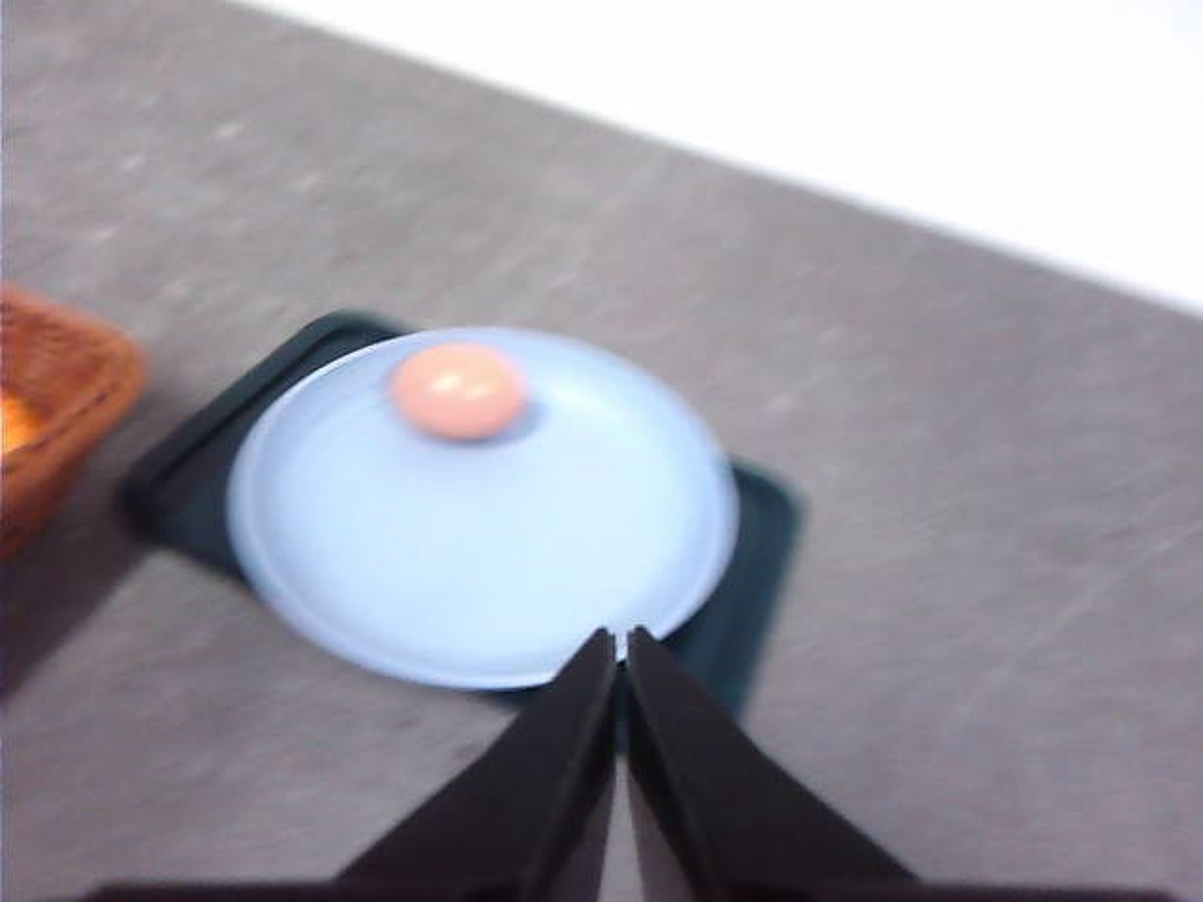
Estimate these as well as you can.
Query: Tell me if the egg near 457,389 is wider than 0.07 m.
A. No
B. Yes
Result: A. No
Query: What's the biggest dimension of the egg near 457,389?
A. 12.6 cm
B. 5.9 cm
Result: B. 5.9 cm
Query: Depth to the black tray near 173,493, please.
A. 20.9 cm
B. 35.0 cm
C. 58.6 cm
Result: B. 35.0 cm
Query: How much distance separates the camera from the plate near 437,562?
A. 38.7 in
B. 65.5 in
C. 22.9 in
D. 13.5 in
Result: D. 13.5 in
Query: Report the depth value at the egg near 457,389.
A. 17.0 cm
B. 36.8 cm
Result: B. 36.8 cm
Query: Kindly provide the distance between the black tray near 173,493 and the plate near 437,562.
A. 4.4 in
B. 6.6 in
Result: A. 4.4 in
